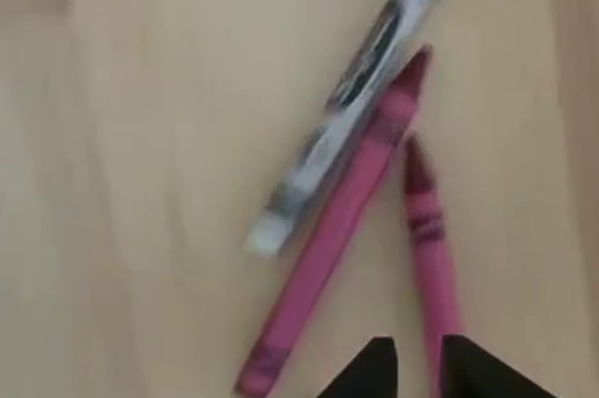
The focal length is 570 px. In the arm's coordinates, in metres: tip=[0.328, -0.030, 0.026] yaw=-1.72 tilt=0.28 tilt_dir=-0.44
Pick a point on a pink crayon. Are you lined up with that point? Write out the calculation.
Pink crayon: at (395, 111)
Spot straight below the gripper: (402, 323)
Offset right in the picture ~ -0.002 m
Offset up in the picture ~ 0.050 m
Picture right, in the arm's axes = (cos(yaw), sin(yaw)) = (cos(-1.72), sin(-1.72)) = (-0.149, -0.989)
Picture up, in the arm's axes = (-sin(yaw), cos(yaw)) = (0.989, -0.149)
Move = offset right * picture right + offset up * picture up = -0.002 * (-0.149, -0.989) + 0.050 * (0.989, -0.149) = (0.050, -0.005) m
New position = tip + move = (0.328, -0.030) + (0.050, -0.005) = (0.378, -0.035) m
Distance to move = sqrt(0.050**2 + (-0.005)**2) = 0.050 m
Lined up (within 0.02 m)? 0.050 >= 0.02, so no
